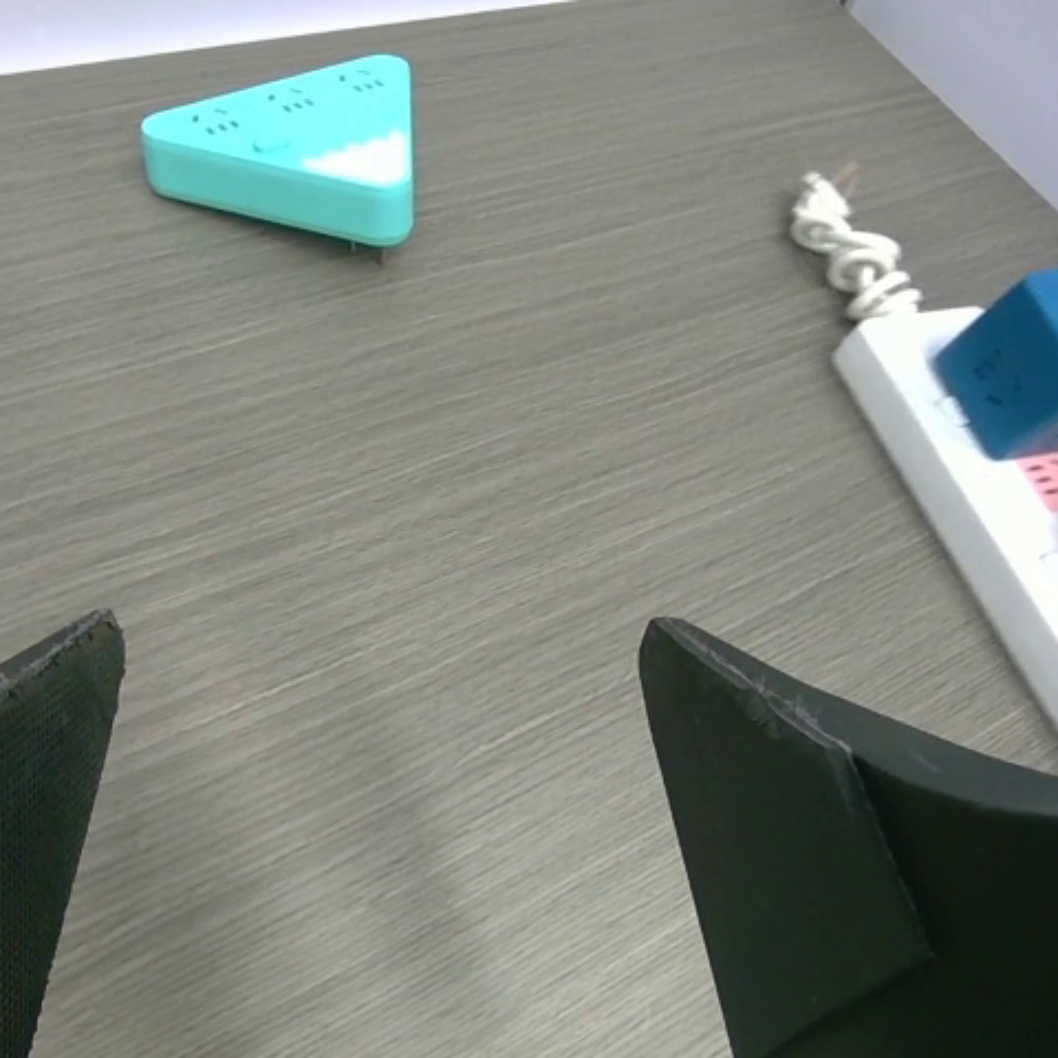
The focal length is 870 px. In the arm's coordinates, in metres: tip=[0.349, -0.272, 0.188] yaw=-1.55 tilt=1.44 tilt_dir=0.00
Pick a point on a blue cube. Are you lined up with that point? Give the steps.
Blue cube: pixel (1028, 373)
Spot straight below the gripper: (322, 855)
Gap right in the picture ≈ 0.287 m
Gap up in the picture ≈ 0.187 m
Picture right, in the arm's axes = (cos(yaw), sin(yaw)) = (cos(-1.55), sin(-1.55)) = (0.021, -1.000)
Picture up, in the arm's axes = (-sin(yaw), cos(yaw)) = (1.000, 0.021)
Move = gap right · picture right + gap up · picture up = 0.287 · (0.021, -1.000) + 0.187 · (1.000, 0.021) = (0.193, -0.283) m
Goal = tip + move = (0.349, -0.272) + (0.193, -0.283) = (0.542, -0.555) m
Distance to move = √(0.193² + (-0.283)²) = 0.343 m
Lined up (within 0.02 m)? 0.343 ≥ 0.02, so no
